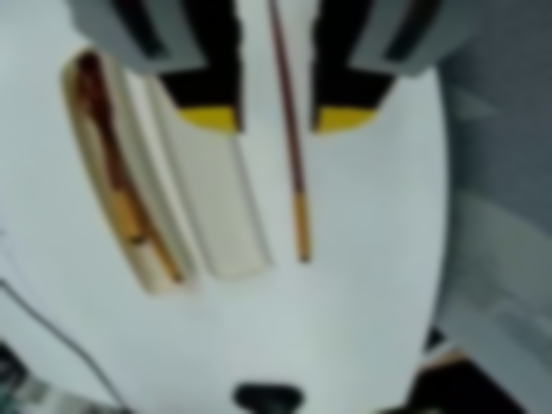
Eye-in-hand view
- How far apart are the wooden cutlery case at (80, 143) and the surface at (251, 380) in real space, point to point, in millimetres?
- 346 millimeters
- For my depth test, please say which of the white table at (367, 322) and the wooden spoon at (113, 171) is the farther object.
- The white table
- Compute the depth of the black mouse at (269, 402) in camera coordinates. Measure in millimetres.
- 274 millimeters
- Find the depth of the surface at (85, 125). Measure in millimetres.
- 170 millimeters
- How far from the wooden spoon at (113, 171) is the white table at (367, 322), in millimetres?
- 290 millimeters
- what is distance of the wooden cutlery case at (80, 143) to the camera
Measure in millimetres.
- 168 millimeters
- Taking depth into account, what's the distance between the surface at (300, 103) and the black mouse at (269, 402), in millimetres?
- 355 millimeters
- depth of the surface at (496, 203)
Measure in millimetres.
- 165 millimeters
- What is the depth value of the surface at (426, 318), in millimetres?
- 237 millimeters
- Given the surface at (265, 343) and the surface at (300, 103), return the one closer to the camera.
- The surface at (300, 103)
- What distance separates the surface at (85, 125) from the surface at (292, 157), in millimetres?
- 182 millimeters
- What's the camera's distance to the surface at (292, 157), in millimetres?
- 187 millimeters
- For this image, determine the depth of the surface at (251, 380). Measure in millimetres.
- 289 millimeters
